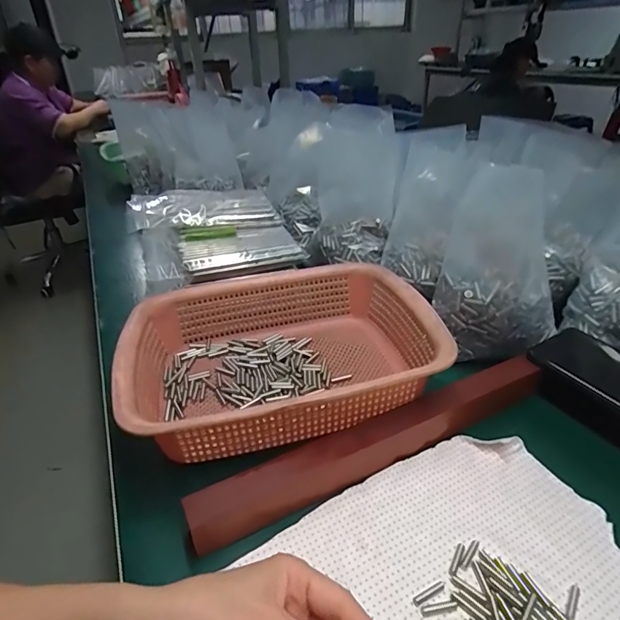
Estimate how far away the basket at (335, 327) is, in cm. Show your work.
Edges: (111, 397), (448, 329)
True size ≈ 35.4 cm
Apparent size = sqrt((448 - 111)^2 + (397 - 329)^2) = 344 px
Focal length ≈ 430 px
Distance = focal length * true size / apparent size = 430 * 35.4 / 344 = 44.2 cm
